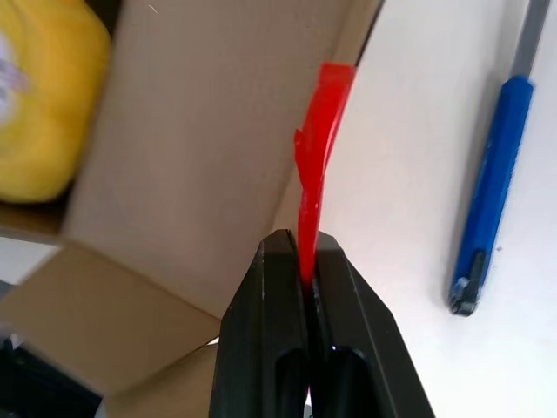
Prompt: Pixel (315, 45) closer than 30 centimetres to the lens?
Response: yes

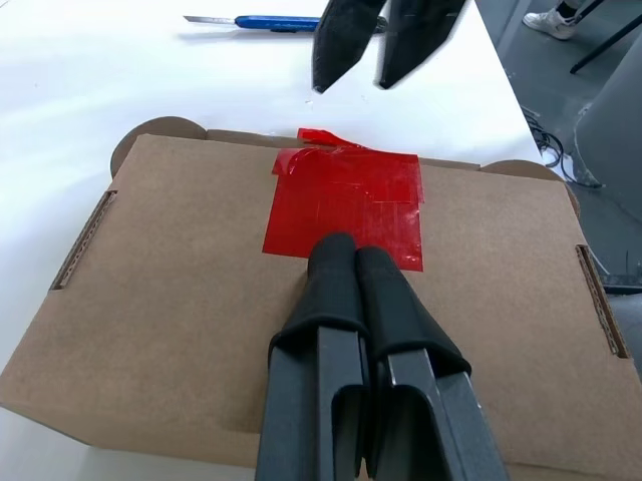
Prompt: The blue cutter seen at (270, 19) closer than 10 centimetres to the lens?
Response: no

